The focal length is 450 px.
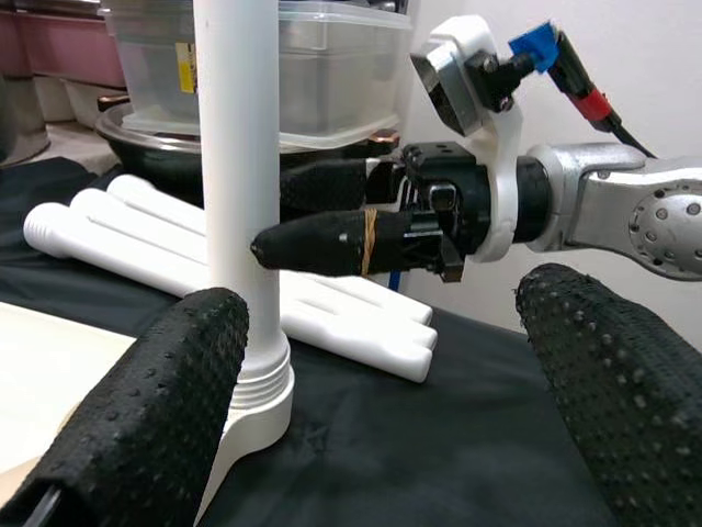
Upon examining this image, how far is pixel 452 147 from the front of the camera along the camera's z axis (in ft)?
0.776

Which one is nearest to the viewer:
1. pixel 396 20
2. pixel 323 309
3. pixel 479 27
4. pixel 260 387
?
pixel 479 27

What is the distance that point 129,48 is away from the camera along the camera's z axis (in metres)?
0.579

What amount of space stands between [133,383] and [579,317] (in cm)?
7.3

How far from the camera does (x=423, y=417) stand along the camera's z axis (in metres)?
0.305

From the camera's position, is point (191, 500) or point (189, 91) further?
point (189, 91)

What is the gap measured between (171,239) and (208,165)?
0.227 m

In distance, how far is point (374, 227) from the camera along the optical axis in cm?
19.7

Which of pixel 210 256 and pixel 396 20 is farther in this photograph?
pixel 396 20

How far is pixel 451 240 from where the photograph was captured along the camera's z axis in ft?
0.734

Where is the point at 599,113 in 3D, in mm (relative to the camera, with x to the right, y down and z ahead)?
(132, -77, 236)

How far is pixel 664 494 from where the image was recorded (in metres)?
0.061

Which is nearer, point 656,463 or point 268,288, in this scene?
point 656,463

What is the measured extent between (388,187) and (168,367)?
212 mm

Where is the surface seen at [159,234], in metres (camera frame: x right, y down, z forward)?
(-0.175, -0.021, 0.403)

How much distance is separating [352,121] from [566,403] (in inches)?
20.77

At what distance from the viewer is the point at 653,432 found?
0.202ft

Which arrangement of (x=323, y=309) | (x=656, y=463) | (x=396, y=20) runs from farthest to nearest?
1. (x=396, y=20)
2. (x=323, y=309)
3. (x=656, y=463)

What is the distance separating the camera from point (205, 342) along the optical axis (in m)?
0.076

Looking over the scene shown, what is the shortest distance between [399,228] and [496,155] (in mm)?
61

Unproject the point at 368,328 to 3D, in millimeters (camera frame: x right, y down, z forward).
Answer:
(12, 56, 349)

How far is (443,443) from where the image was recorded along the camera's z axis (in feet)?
0.939

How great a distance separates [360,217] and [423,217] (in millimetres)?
30
